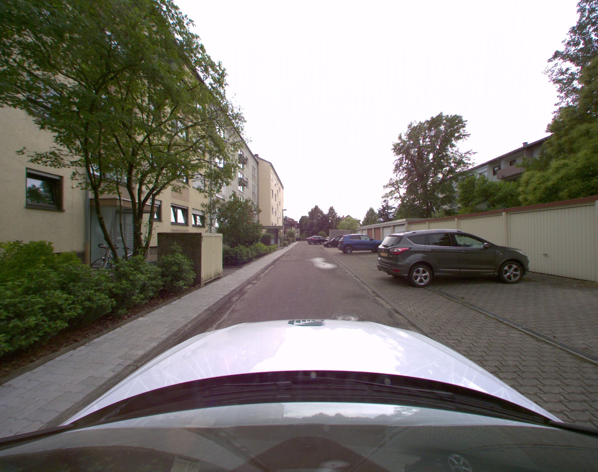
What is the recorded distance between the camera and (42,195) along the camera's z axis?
7771mm

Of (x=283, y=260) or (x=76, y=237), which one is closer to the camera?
(x=76, y=237)

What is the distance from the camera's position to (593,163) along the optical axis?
8077mm

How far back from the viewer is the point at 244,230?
13972 mm

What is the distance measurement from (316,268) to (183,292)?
19.2 ft

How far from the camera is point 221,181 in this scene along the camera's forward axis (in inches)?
277

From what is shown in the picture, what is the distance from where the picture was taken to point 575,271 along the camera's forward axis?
672cm

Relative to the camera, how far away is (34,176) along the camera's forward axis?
673 cm

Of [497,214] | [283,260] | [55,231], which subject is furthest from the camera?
[283,260]

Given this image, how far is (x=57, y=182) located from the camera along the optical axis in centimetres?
738

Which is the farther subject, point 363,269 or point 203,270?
point 363,269

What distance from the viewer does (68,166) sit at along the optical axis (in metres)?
5.22

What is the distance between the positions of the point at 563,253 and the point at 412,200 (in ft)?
96.8

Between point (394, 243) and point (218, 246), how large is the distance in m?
5.83

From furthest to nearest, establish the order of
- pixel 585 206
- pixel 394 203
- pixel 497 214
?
pixel 394 203 → pixel 497 214 → pixel 585 206

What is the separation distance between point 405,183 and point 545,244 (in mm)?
31924

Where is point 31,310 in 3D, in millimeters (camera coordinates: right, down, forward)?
(-3083, 849, 2538)

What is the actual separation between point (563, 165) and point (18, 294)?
49.8ft

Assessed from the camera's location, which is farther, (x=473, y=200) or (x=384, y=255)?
(x=473, y=200)

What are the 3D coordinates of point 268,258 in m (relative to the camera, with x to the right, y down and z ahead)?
(-2.20, 1.51, 14.19)

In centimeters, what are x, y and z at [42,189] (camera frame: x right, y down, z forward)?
(-814, -140, 699)

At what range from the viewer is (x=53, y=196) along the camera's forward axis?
7242 millimetres

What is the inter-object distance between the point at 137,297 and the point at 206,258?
2.92 m
